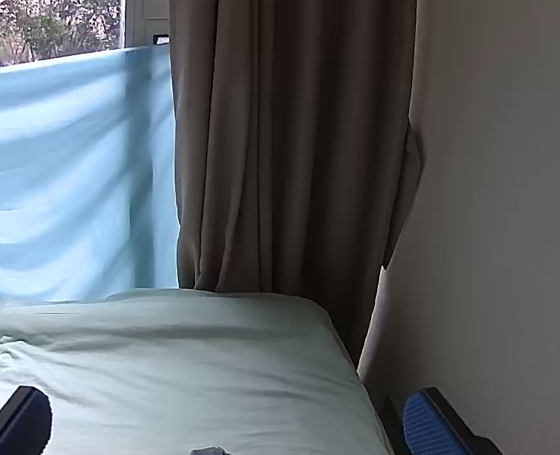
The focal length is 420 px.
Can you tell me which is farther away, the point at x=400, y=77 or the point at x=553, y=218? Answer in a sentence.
It would be the point at x=400, y=77.
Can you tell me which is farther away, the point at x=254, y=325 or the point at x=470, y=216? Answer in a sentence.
It would be the point at x=254, y=325.
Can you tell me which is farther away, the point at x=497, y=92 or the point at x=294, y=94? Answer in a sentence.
It would be the point at x=294, y=94.
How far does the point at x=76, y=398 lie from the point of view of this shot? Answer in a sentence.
That's 0.684 m.
